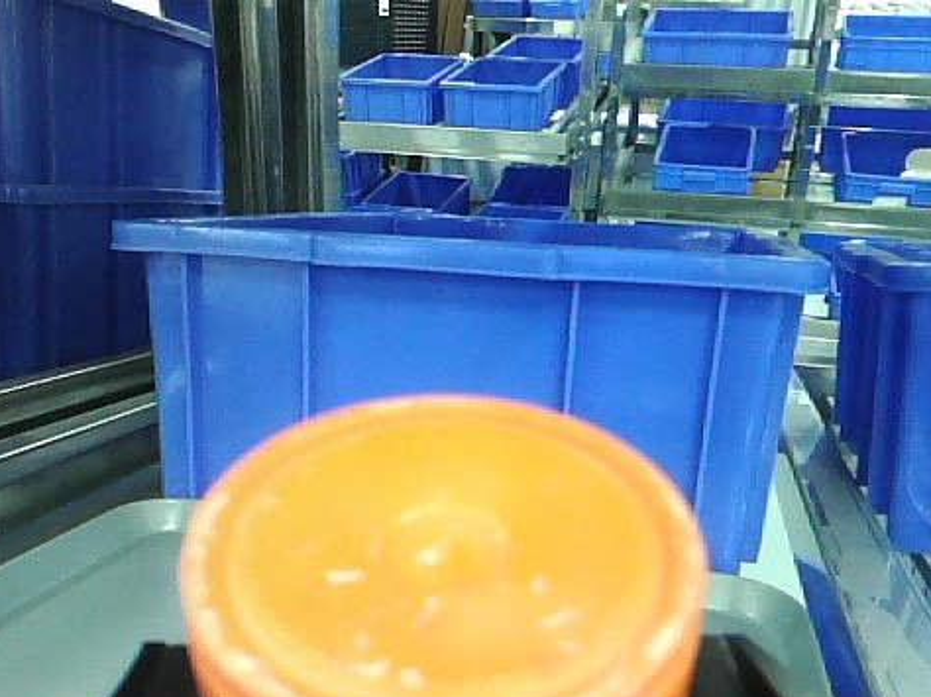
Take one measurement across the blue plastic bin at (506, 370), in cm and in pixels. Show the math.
Real size ≈ 33.2 cm
Endpoints: (152, 323), (783, 408)
Size in pixels = √((783 − 152)² + (408 − 323)²) = 637 px
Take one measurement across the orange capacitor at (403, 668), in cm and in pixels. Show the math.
Real size ≈ 4.2 cm
Endpoints: (191, 668), (694, 668)
Size in pixels = 694 − 191 = 503 px
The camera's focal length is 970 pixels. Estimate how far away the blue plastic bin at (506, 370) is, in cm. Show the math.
Distance = focal length × real size ÷ size in pixels = 970 × 33.2 ÷ 637 = 50.6 cm
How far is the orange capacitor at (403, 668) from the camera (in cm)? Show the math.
Distance = focal length × real size ÷ size in pixels = 970 × 4.2 ÷ 503 = 8.1 cm
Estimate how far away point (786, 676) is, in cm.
9.8
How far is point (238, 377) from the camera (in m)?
0.53
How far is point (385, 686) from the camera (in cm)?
7.3
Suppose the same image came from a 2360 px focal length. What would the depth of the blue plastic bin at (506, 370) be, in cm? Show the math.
Distance = focal length × real size ÷ size in pixels = 2360 × 33.2 ÷ 637 = 123.0 cm
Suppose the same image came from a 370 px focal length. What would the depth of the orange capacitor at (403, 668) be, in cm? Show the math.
Distance = focal length × real size ÷ size in pixels = 370 × 4.2 ÷ 503 = 3.1 cm
